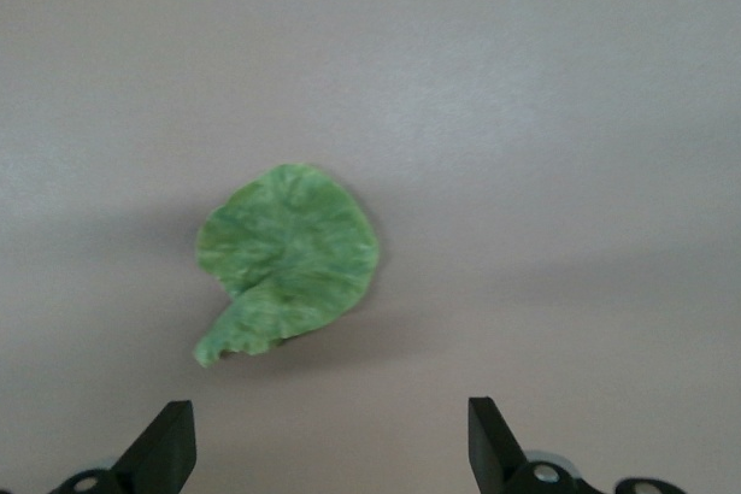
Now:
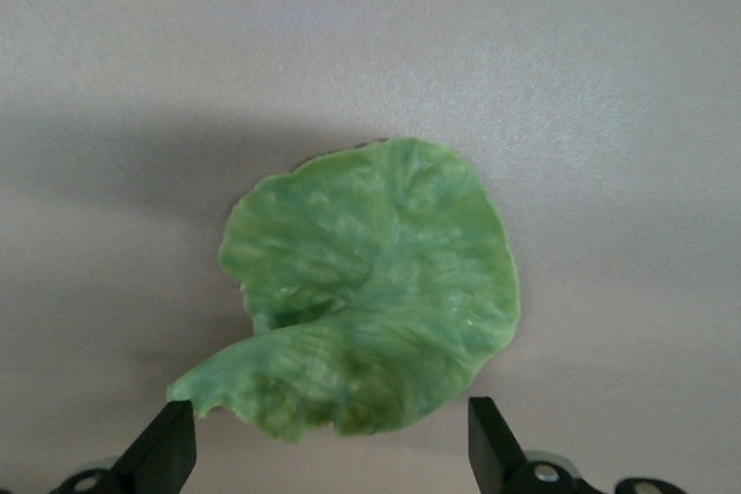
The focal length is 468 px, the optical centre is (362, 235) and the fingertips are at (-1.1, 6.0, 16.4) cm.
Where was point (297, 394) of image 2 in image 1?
[259, 324]
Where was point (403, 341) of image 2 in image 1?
[313, 279]
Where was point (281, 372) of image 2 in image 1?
[249, 316]
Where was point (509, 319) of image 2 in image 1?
[373, 249]
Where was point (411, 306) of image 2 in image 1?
[312, 258]
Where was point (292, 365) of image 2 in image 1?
[253, 309]
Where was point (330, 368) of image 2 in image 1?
[271, 303]
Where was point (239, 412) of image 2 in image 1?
[234, 348]
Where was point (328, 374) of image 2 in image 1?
[271, 306]
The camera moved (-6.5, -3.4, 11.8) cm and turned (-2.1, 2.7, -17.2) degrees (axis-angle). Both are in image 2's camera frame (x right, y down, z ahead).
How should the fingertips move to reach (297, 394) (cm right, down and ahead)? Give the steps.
Match in image 1: (259, 324)
Lens distortion: small
Without the rotation = (259, 324) rotated by (2.1, -2.7, 17.2) degrees = (217, 270)
Shift in y = 270 - 394 = -124 px
Pixels from centre = 270 - 235 = 35 px
Depth = (focal length · move down - pixels from centre · move ahead) / shift = (468 · (-3.4) - 35 · 11.8) / (-124) = (-1591.2 - 413) / (-124) = -2004.2 / (-124) = 16.2 cm
Right of the camera = (x - centre x) · depth / focal length = (297 - 362) · 16.2 / 468 = -2.2 cm
Down from the camera = (y - centre y) · depth / focal length = (394 - 235) · 16.2 / 468 = 5.5 cm
From the fingertips = (right, down, depth) - fingertips = (-2.2, 5.5, 16.2) - (-1.1, 6.0, 16.4) = (-1.1, -0.5, -0.2) cm
If I closed now, would that point be between the fingertips? yes
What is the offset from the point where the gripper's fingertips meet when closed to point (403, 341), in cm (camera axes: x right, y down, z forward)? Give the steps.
Match in image 1: (313, 279)
Lens distortion: small
Without the rotation = (313, 279) rotated by (2.1, -2.7, 17.2) degrees = (283, 242)
Shift in x = 283 - 403 = -120 px
Pixels from centre = 283 - 362 = -79 px
Depth = (focal length · move right - pixels from centre · move ahead) / shift = (468 · (-6.5) - (-79) · 11.8) / (-120) = (-3042 - (-932.2)) / (-120) = -2109.8 / (-120) = 17.6 cm
Right of the camera = (x - centre x) · depth / focal length = (403 - 362) · 17.6 / 468 = 1.5 cm
Down from the camera = (y - centre y) · depth / focal length = (341 - 235) · 17.6 / 468 = 4.0 cm
From the fingertips = (right, down, depth) - fingertips = (1.5, 4.0, 17.6) - (-1.1, 6.0, 16.4) = (2.6, -2.0, 1.2) cm
If I closed now, would that point be between the fingertips? maybe
